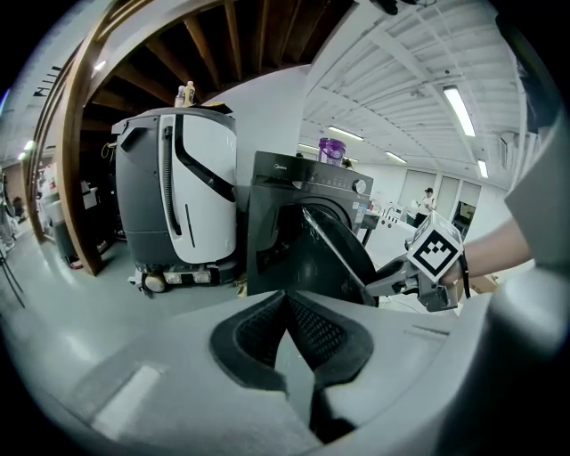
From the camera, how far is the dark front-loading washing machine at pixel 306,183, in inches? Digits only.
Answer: 20.9
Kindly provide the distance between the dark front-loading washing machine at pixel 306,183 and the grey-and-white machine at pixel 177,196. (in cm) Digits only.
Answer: 58.9
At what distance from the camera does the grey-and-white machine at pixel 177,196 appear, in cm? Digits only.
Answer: 52.3
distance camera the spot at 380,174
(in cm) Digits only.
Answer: 510.9
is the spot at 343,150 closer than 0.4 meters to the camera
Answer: No.
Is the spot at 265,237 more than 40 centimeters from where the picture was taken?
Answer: Yes.
